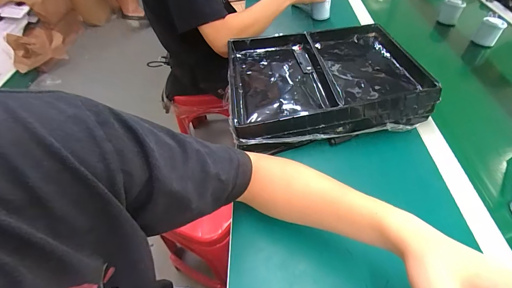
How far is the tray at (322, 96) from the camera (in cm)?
55.8
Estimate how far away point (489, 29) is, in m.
0.691
